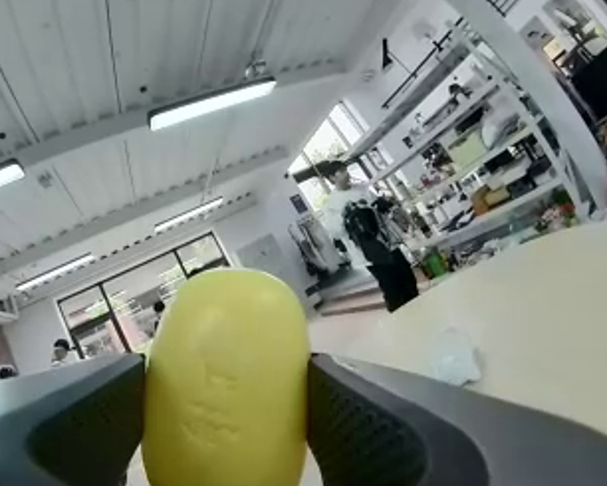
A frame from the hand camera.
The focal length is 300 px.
Relative to the camera, the spot at pixel (54, 187) sits at a depth of 2.18 m.
Straight-line distance, the spot at pixel (324, 338) to the spot at pixel (74, 282): 4.01 m.
Seen from the camera, the spot at pixel (498, 250) lies at a depth of 2.59 m.
